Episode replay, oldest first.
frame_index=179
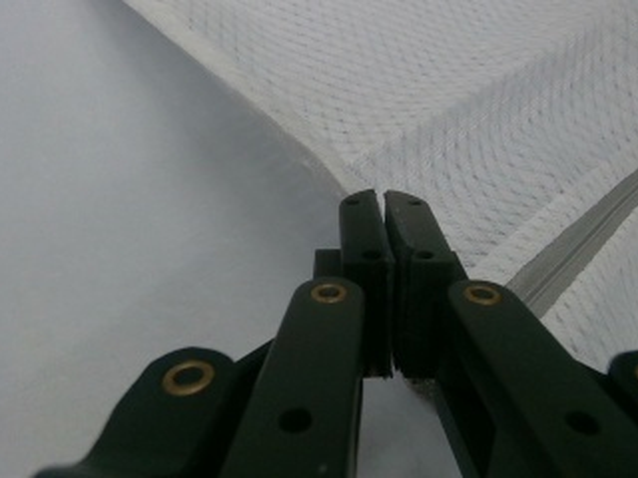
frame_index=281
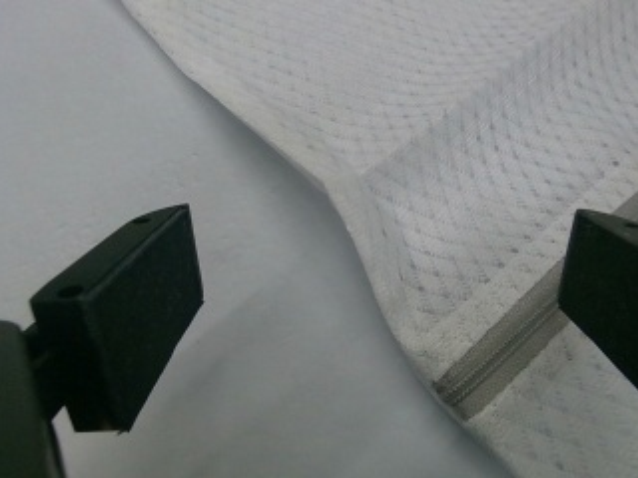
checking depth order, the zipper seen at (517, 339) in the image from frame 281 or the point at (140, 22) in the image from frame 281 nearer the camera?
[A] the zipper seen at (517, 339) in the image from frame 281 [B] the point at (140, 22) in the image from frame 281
[A] the zipper seen at (517, 339) in the image from frame 281
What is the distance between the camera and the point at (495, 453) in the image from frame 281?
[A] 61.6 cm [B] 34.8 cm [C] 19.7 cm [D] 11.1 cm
[D] 11.1 cm
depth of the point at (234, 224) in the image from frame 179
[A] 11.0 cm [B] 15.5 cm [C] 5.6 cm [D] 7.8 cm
[B] 15.5 cm
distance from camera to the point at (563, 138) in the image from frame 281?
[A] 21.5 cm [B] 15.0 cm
[B] 15.0 cm
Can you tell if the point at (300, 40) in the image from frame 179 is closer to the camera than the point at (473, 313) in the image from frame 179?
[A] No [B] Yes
[A] No
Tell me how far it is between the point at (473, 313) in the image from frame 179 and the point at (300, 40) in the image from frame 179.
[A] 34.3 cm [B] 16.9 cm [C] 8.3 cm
[B] 16.9 cm
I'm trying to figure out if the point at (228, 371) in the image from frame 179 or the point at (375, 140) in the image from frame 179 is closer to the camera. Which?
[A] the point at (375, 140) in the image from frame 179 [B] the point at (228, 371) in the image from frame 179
[B] the point at (228, 371) in the image from frame 179
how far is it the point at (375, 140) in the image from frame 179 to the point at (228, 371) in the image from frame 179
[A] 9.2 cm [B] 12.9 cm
[B] 12.9 cm
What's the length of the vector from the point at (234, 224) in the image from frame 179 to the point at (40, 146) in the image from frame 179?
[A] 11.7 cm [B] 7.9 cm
[B] 7.9 cm
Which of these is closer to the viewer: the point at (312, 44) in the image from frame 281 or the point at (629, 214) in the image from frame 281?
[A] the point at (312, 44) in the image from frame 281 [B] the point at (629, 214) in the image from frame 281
[B] the point at (629, 214) in the image from frame 281
